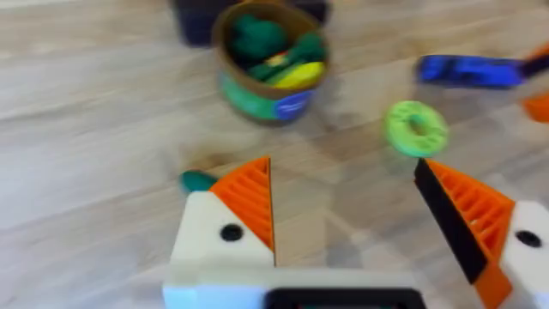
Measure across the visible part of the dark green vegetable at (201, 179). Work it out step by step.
Physical span ~ 4.0 cm
Edges: (181, 182), (217, 177)
Apparent span = sqrt((217 - 181)**2 + (182 - 177)**2) = 36 px
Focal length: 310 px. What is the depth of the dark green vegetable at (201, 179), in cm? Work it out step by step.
Distance = focal length * physical span / apparent span = 310 * 4.0 / 36 = 34.4 cm
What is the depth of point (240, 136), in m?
0.42
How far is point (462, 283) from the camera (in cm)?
38.8
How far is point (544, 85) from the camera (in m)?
0.58
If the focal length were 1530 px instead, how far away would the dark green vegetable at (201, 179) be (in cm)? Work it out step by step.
Distance = focal length * physical span / apparent span = 1530 * 4.0 / 36 = 170.0 cm
